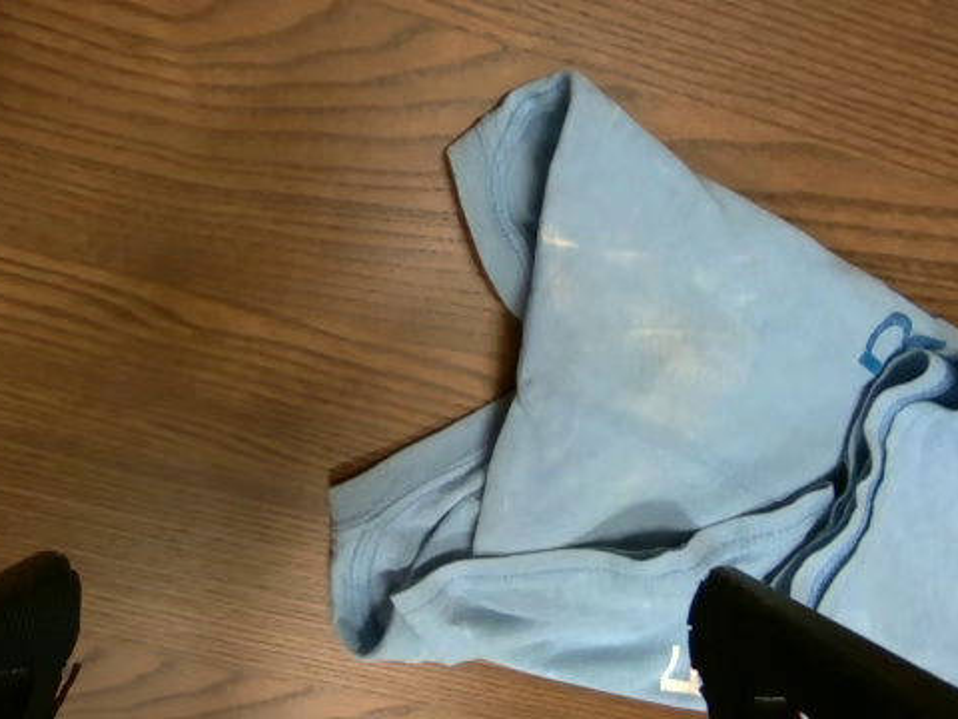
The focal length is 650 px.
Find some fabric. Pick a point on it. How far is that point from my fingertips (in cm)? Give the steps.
Where the fingertips would meet: at (383, 591), depth ≈ 9.5 cm
Fabric: at (535, 532), depth ≈ 26.2 cm
Ahead = object depth - fingertip depth = 26.2 - 9.5 = 16.7 cm
Right of the fingertips ≈ 6.0 cm
Down from the fingertips ≈ 3.5 cm
Straight-line distance = √(ahead² + right² + down²) = √(16.7² + 6.0² + 3.5²) = 18.1 cm
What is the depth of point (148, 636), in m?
0.282
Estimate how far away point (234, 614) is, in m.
0.283
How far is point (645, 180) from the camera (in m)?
0.231
